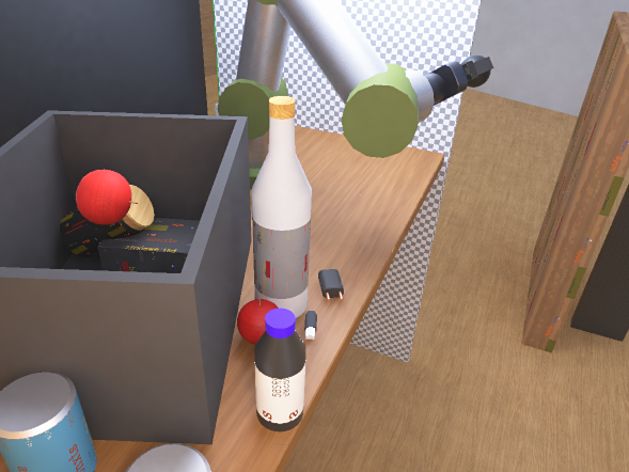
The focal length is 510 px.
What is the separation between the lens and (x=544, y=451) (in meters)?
1.358

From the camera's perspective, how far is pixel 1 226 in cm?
62.5

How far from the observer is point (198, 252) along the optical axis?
1.527 feet

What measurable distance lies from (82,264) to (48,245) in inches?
2.70

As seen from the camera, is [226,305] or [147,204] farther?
[147,204]

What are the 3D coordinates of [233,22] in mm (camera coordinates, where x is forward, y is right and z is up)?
(1266, -202, 527)

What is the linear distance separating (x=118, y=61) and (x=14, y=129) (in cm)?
28.9

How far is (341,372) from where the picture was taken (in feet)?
5.091

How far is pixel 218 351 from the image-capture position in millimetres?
568

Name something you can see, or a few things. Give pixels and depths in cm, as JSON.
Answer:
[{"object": "bottle", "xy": [282, 216], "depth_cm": 62.1}, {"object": "plug", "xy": [331, 284], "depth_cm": 75.5}]

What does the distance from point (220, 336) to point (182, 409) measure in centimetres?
9.3

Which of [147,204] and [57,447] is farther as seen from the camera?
[147,204]

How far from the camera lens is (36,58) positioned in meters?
0.903

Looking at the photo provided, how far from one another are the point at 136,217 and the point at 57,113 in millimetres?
195

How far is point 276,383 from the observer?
0.522 meters

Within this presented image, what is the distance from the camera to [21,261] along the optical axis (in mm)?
673

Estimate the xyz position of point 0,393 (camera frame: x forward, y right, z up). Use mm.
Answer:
(457, -286, -144)

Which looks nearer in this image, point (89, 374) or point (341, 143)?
point (89, 374)
